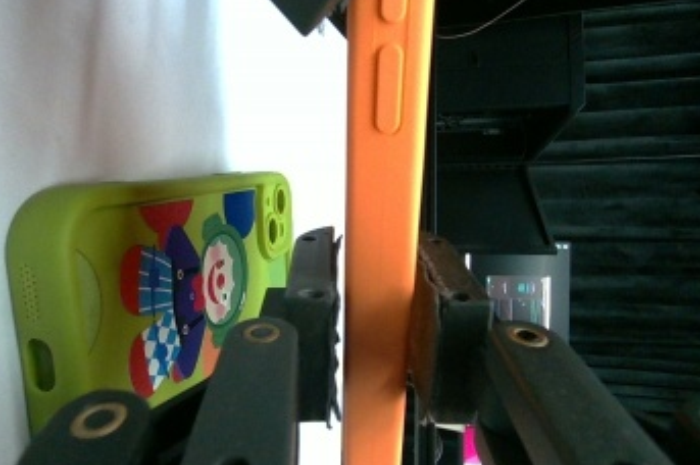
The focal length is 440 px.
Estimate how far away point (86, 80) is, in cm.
11.3
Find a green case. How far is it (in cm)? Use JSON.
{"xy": [145, 262], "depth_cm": 11.9}
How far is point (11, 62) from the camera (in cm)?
9.2
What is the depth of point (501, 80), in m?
1.134
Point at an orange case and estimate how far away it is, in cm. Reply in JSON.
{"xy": [392, 9], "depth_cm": 6.9}
